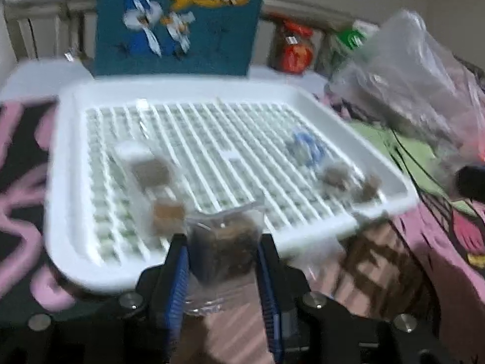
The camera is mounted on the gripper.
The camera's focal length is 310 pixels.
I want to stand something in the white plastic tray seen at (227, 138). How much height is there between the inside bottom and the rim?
27 millimetres
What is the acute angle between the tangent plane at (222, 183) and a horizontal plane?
1 degree
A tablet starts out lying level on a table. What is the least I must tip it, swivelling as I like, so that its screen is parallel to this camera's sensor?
52 degrees
